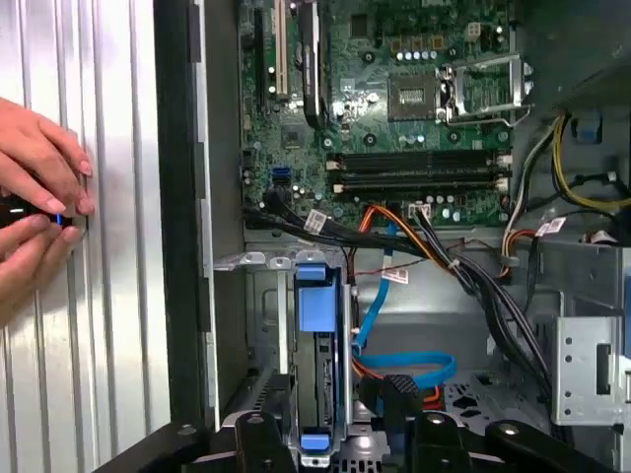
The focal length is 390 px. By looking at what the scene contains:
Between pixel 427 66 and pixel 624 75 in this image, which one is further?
pixel 427 66

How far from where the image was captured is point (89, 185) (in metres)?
0.400

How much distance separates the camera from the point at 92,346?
1.328 ft

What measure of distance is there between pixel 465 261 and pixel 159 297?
0.297 m

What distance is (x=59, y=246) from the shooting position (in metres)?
0.365

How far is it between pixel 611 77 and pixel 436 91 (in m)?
0.145

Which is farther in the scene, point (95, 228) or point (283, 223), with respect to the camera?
point (95, 228)

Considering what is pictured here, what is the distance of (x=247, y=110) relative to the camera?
0.376 meters

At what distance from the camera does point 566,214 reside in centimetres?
36.3

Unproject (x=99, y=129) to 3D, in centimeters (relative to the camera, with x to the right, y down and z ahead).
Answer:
(-22.3, -11.6, 40.5)

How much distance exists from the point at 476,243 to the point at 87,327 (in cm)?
40.2

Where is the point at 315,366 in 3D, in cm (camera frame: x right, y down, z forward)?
(0.1, 7.9, 24.6)

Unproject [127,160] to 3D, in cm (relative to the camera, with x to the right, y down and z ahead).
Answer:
(-19.2, -8.4, 40.3)

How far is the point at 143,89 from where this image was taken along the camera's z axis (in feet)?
1.318

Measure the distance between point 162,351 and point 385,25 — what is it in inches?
15.41

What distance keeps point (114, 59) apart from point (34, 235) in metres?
0.197

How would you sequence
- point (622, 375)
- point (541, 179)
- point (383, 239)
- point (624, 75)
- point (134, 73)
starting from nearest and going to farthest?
point (622, 375) → point (624, 75) → point (383, 239) → point (541, 179) → point (134, 73)

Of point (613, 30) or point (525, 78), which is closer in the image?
point (613, 30)

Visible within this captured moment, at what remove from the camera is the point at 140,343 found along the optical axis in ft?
1.315

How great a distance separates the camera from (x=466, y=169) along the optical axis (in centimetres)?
36.3

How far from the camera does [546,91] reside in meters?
0.322

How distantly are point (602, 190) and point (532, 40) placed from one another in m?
0.155

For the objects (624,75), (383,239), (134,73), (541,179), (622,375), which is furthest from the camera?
(134,73)
